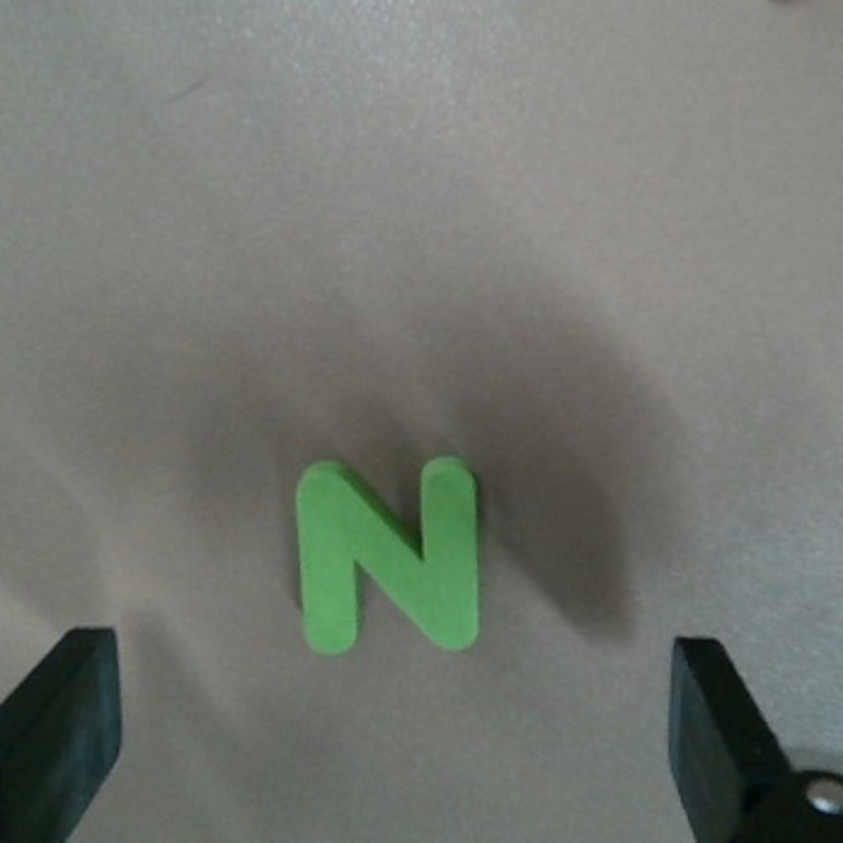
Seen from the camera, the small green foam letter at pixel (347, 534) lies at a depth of 6.1 inches.
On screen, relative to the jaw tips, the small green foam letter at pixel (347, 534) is higher.
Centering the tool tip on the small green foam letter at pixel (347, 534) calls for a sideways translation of 0.3 inches left.
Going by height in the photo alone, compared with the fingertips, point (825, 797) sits lower.
